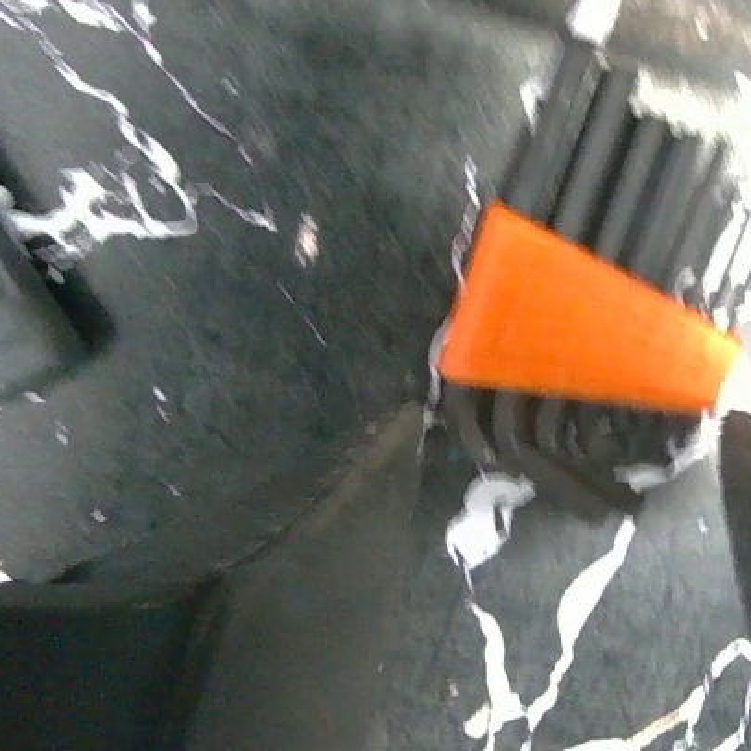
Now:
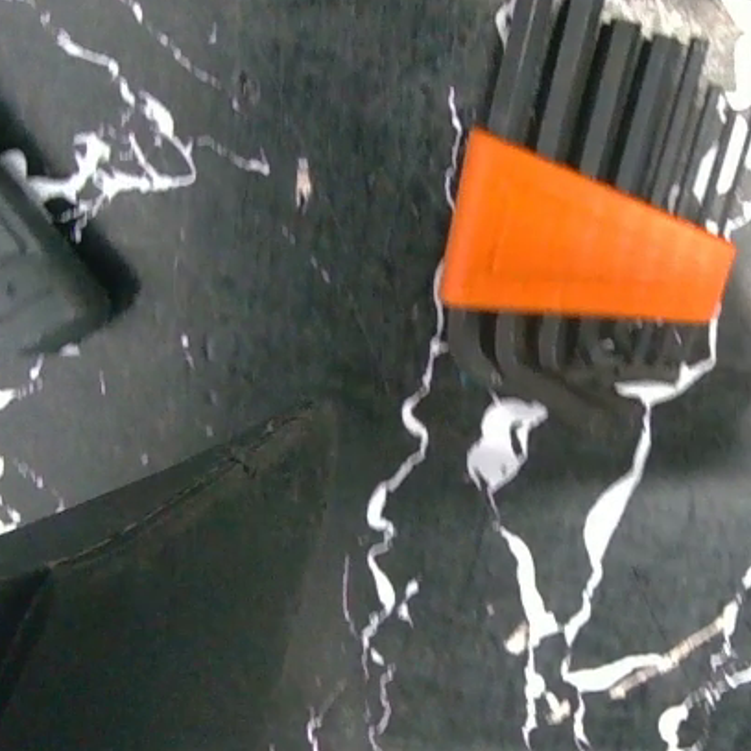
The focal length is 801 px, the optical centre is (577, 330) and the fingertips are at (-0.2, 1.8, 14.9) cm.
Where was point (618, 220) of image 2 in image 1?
[631, 309]
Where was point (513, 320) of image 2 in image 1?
[513, 397]
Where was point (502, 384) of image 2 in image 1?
[493, 460]
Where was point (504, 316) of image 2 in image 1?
[504, 393]
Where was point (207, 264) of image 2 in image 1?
[195, 317]
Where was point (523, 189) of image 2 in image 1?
[539, 269]
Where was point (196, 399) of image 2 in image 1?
[165, 457]
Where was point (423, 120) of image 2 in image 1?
[439, 190]
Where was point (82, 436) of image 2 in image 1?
[30, 489]
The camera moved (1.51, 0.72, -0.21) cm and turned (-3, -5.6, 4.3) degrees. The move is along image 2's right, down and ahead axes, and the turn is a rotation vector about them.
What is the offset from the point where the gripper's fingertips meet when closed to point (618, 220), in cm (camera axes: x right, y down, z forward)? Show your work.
Same point in image 1: (631, 309)
Lens distortion: small
Without the rotation = (631, 309) rotated by (3, 5.6, -4.3) degrees = (707, 259)
Parallax in x = 707 - 618 = 89 px
Pixels from centre = 707 - 577 = 130 px
Depth = (focal length * move right - pixels from centre * move ahead) / parallax = (801 * 1.51 - 130 * (-0.21)) / 89 = (1209.51 - (-27.3)) / 89 = 1236.81 / 89 = 13.9 cm
Right of the camera = (x - centre x) * depth / focal length = (618 - 577) * 13.9 / 801 = 0.7 cm
Down from the camera = (y - centre y) * depth / focal length = (220 - 330) * 13.9 / 801 = -1.9 cm
From the fingertips = (right, down, depth) - fingertips = (0.7, -1.9, 13.9) - (-0.2, 1.8, 14.9) = (0.9, -3.7, -1.0) cm
Would the fingertips close on that exact spot? no
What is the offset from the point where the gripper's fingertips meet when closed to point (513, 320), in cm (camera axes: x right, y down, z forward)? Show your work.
Same point in image 1: (513, 397)
Lens distortion: small
Without the rotation = (513, 397) rotated by (3, 5.6, -4.3) degrees = (595, 356)
Parallax in x = 595 - 513 = 82 px
Pixels from centre = 595 - 577 = 18 px
Depth = (focal length * move right - pixels from centre * move ahead) / parallax = (801 * 1.51 - 18 * (-0.21)) / 82 = (1209.51 - (-3.78)) / 82 = 1213.29 / 82 = 14.8 cm
Right of the camera = (x - centre x) * depth / focal length = (513 - 577) * 14.8 / 801 = -1.2 cm
Down from the camera = (y - centre y) * depth / focal length = (320 - 330) * 14.8 / 801 = -0.2 cm
From the fingertips = (right, down, depth) - fingertips = (-1.2, -0.2, 14.8) - (-0.2, 1.8, 14.9) = (-1.0, -2.0, -0.1) cm
Would the fingertips close on that exact spot? maybe
